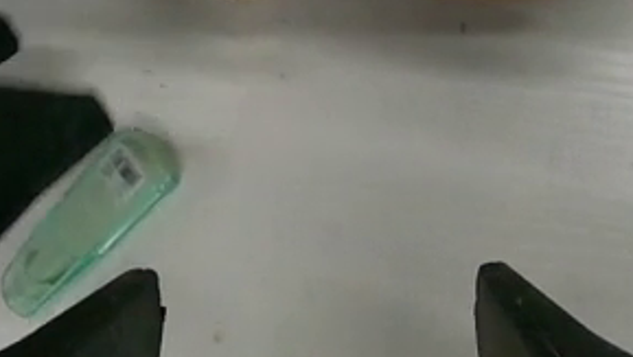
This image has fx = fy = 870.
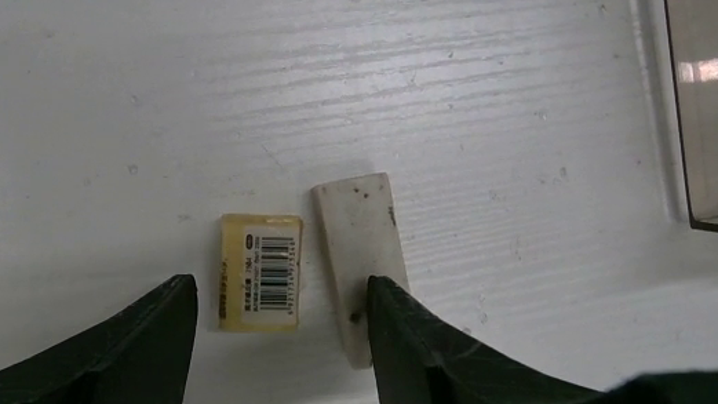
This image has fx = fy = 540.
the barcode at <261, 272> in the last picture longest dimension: 2.0 centimetres.
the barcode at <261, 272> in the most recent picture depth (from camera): 14.6 centimetres.
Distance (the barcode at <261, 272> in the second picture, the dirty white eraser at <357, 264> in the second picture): 2.7 centimetres.
